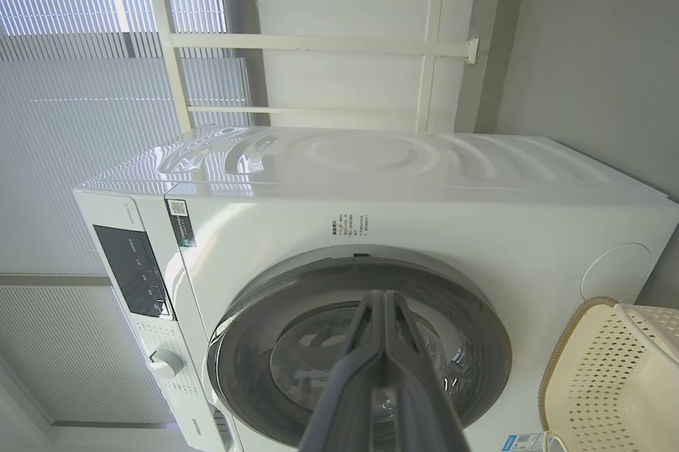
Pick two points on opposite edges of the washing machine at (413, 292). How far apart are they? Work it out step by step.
True span ≈ 75.0 cm
Edge pixels: (116, 292), (638, 292)
Apparent span = 638 - 116 = 522 px
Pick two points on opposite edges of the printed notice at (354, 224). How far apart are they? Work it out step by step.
True span ≈ 4.7 cm
Edge pixels: (331, 224), (368, 224)
Apparent span = 368 - 331 = 37 px
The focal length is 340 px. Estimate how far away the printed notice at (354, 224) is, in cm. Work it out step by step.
Depth = focal length × true span / apparent span = 340 × 4.7 / 37 = 43.2 cm
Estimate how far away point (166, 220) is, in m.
0.40
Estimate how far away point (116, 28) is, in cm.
100.7
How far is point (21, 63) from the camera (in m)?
1.03
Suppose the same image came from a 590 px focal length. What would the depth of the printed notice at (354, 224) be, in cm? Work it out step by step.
Depth = focal length × true span / apparent span = 590 × 4.7 / 37 = 74.9 cm
